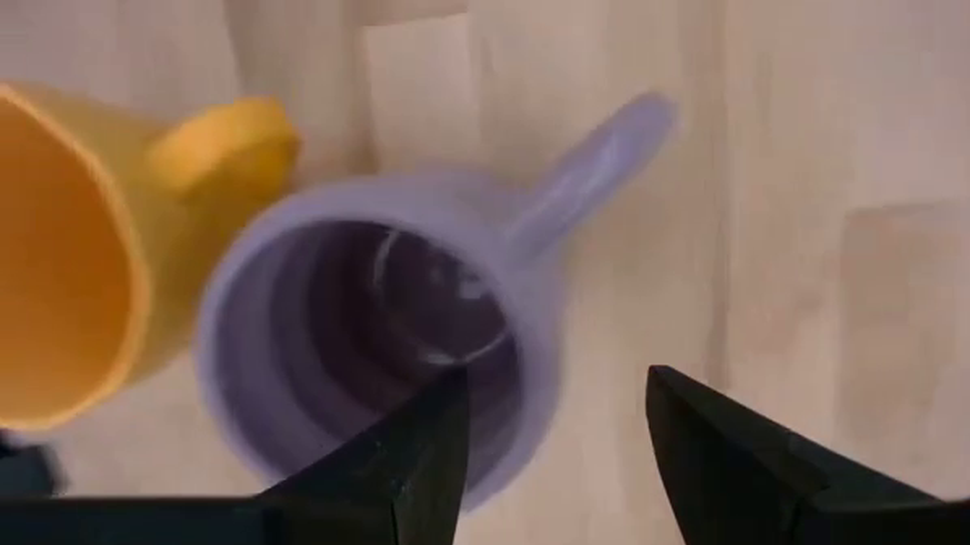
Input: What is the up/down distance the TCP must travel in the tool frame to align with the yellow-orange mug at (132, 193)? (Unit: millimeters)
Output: Estimate: 35 mm up.
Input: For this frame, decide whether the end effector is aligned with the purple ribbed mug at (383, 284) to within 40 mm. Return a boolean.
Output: false
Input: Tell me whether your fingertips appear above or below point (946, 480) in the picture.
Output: The fingertips appear above point (946, 480) in the picture.
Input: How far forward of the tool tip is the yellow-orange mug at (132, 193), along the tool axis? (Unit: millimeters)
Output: Roughly 25 mm.
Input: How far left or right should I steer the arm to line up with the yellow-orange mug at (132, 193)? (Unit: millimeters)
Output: My estimate is 99 mm to the left.
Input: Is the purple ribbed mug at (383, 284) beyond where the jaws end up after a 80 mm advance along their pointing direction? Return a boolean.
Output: true
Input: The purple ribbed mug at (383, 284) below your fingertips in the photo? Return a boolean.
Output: False.
